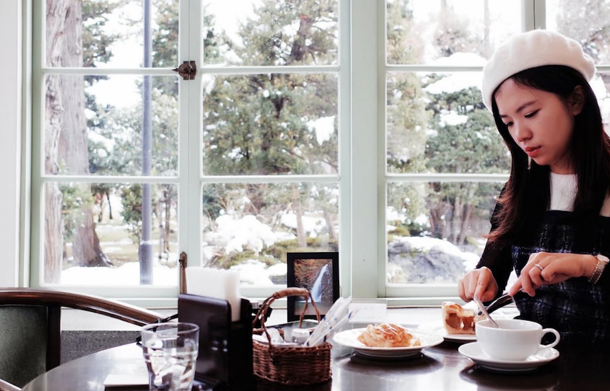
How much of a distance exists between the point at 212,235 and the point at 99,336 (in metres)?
0.61

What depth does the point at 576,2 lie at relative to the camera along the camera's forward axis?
102 inches

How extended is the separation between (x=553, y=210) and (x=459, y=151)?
96cm

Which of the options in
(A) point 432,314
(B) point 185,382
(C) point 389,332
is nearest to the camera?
(B) point 185,382

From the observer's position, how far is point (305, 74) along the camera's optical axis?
2.60 m

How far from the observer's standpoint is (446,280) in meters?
2.58

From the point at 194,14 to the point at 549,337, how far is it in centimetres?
181

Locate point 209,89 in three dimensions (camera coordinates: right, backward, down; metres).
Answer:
(-0.38, -2.60, -0.42)

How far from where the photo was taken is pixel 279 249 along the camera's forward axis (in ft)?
8.48

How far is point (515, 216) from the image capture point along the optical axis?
171 cm

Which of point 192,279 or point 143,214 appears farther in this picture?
point 143,214

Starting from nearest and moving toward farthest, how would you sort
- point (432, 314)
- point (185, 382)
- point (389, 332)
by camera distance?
point (185, 382) → point (389, 332) → point (432, 314)

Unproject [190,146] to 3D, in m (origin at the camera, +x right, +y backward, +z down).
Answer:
(-0.46, -2.58, -0.19)

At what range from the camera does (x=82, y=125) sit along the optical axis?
261 cm

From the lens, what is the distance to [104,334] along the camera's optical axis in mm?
2175

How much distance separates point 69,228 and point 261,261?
785 millimetres

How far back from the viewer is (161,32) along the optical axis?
2.61 metres

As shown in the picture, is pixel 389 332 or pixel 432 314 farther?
pixel 432 314

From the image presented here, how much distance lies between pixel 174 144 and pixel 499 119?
136 centimetres

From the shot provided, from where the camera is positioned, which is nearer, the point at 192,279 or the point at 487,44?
the point at 192,279

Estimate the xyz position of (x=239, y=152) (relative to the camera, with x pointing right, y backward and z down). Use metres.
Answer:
(-0.26, -2.60, -0.17)

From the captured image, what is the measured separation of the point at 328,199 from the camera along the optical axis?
8.51 feet

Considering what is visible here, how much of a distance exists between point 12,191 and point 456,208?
171 centimetres
